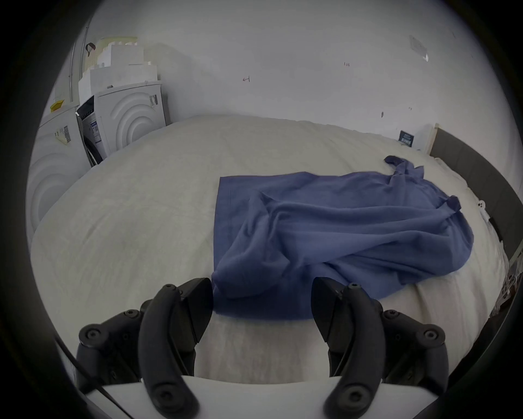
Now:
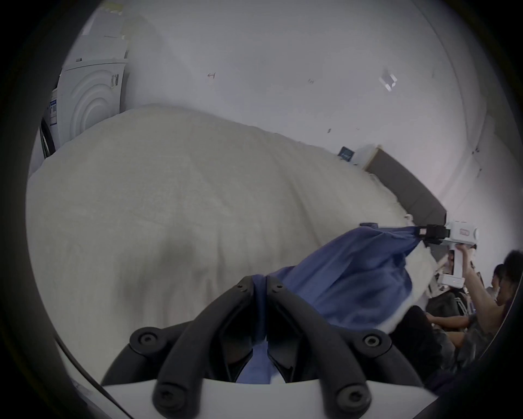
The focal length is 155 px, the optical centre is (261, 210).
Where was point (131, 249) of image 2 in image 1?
[137, 235]
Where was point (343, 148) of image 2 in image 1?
[402, 132]
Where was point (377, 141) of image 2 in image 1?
[433, 119]
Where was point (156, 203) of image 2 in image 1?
[176, 190]
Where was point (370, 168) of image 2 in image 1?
[433, 152]
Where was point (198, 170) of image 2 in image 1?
[231, 157]
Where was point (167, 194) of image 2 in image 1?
[191, 181]
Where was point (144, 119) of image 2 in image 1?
[185, 127]
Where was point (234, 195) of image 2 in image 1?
[271, 177]
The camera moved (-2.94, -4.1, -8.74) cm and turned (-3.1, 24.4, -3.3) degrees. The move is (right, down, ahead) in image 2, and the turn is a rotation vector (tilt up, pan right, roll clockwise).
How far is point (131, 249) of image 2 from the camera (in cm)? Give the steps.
Match in image 1: (137, 235)
Lens distortion: too large to triangulate
Estimated depth ≈ 16.6 cm
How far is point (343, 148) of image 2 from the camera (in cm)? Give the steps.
Match in image 1: (402, 132)
Lens distortion: too large to triangulate
Estimated depth ≈ 124.2 cm
